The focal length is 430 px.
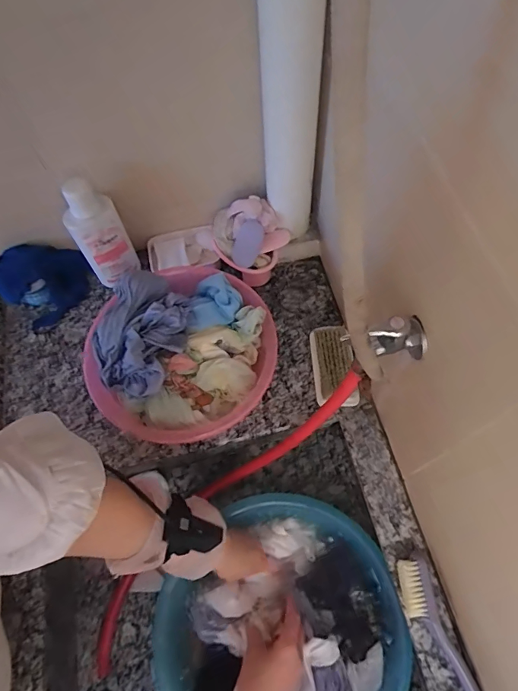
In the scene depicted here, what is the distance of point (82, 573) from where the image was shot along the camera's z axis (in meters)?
0.74

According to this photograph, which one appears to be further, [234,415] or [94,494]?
[234,415]

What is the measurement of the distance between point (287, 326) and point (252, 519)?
32.3 centimetres

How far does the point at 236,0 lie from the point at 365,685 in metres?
0.84

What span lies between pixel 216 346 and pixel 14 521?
0.35 meters

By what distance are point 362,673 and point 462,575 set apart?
0.19m

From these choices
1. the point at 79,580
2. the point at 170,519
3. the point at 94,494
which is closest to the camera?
the point at 94,494

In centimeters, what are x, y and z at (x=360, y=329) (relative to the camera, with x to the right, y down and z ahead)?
(9.1, -1.4, 38.7)

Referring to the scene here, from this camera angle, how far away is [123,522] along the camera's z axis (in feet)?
1.47

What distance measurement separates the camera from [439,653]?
0.54 metres

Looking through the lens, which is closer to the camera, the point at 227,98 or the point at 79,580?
the point at 227,98

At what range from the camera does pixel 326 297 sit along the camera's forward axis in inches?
30.31

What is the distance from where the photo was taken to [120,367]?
2.025 feet

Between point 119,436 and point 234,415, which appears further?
point 119,436

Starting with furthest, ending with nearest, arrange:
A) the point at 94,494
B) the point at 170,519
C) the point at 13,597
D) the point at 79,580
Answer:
the point at 79,580 → the point at 13,597 → the point at 170,519 → the point at 94,494

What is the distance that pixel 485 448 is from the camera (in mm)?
575

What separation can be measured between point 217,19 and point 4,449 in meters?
0.47

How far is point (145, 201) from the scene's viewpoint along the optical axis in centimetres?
75.3

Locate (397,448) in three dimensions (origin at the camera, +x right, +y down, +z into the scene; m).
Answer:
(0.210, 0.156, 0.652)

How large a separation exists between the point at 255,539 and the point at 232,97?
0.64 meters

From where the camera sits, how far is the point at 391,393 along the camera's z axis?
0.64 metres

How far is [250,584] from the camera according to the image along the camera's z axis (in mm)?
659

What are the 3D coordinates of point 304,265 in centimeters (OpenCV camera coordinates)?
(8.5, -14.9, 80.5)
